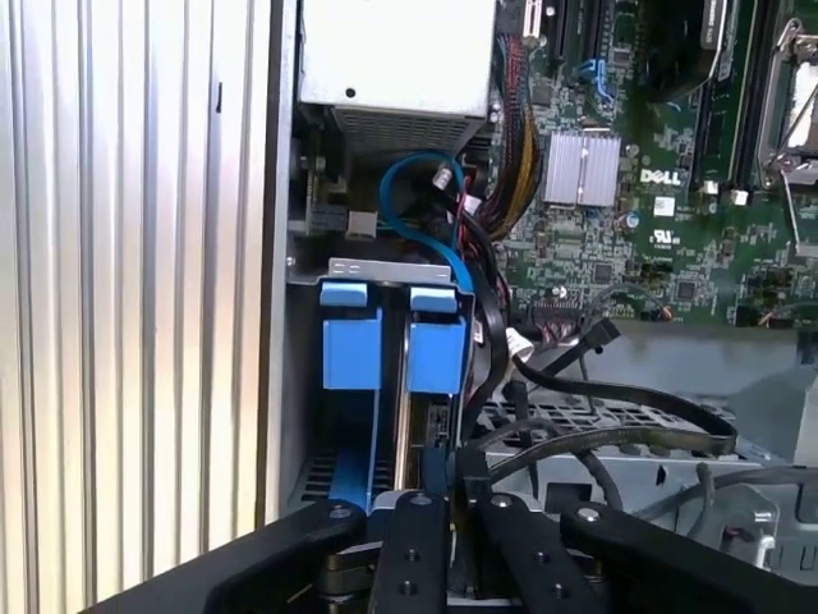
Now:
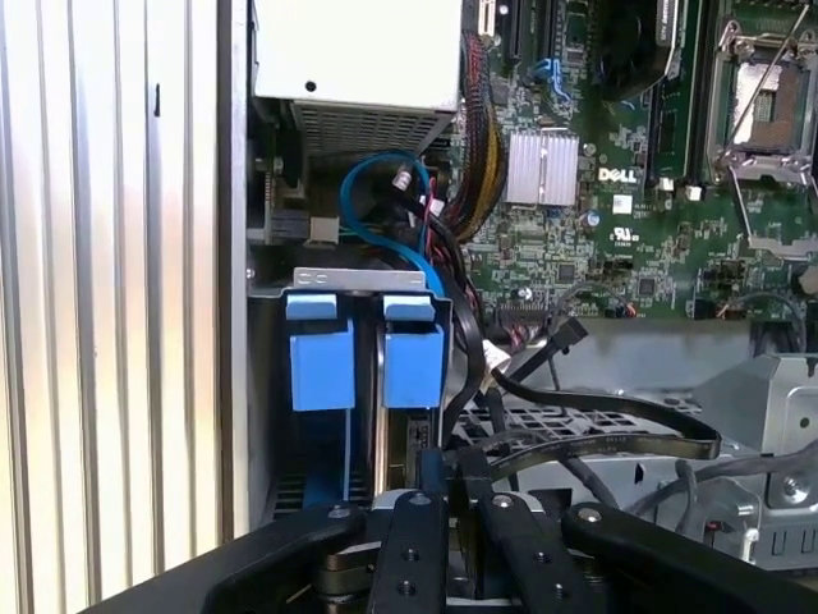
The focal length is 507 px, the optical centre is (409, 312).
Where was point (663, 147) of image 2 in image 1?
[709, 150]
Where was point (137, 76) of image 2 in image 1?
[202, 74]
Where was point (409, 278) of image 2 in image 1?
[436, 272]
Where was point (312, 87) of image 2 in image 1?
[352, 93]
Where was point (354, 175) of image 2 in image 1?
[393, 173]
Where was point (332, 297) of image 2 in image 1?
[363, 286]
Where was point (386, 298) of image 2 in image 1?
[413, 290]
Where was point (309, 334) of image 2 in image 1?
[342, 319]
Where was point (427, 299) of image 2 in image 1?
[451, 293]
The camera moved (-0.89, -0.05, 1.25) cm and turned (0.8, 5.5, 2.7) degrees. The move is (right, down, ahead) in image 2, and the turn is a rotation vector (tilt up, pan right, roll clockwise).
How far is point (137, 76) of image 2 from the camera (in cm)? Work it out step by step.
Match in image 1: (202, 74)
Lens distortion: small
With the camera's turn undone = (202, 74) rotated by (-0.8, -5.5, -2.7) degrees = (133, 83)
Parallax in y = 83 − 76 = 7 px, too small to triangulate
Estimated depth ≈ 28.9 cm
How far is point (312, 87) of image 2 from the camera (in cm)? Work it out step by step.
Match in image 1: (352, 93)
Lens distortion: small
With the camera's turn undone = (352, 93) rotated by (-0.8, -5.5, -2.7) degrees = (292, 102)
Parallax in x = 292 − 312 = -20 px
Pixels from centre = 292 − 409 = -117 px
Depth = (focal length × move right − pixels from centre × move ahead) ÷ parallax = (507 × (-0.89) − (-117) × 1.25) ÷ (-20) = (-451.23 − (-146.25)) ÷ (-20) = -304.98 ÷ (-20) = 15.2 cm
